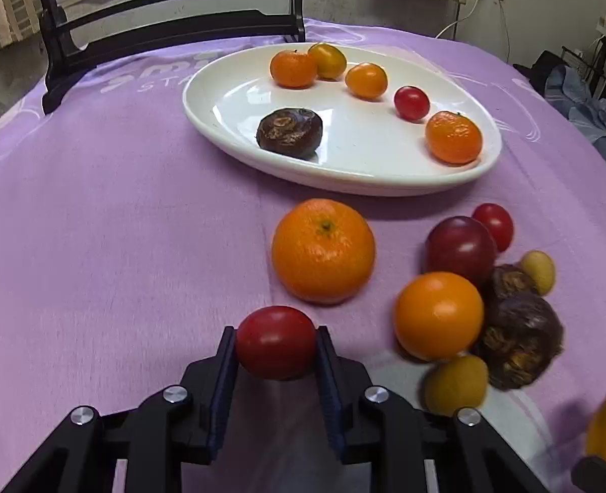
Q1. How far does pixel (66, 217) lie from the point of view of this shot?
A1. That's 16.2 cm.

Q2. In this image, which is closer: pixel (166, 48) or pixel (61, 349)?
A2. The nearer one is pixel (61, 349).

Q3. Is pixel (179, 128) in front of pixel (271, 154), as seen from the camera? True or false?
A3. false

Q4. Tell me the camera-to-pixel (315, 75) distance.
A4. The depth is 26.3 cm.

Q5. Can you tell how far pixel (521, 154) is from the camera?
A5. About 23.7 cm.

